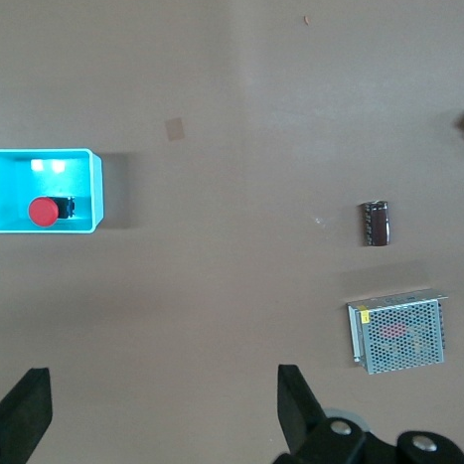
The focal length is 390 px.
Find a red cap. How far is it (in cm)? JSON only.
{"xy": [43, 208], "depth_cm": 49.4}
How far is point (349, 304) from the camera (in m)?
0.58
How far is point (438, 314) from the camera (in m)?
0.54
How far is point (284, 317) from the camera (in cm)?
58.4
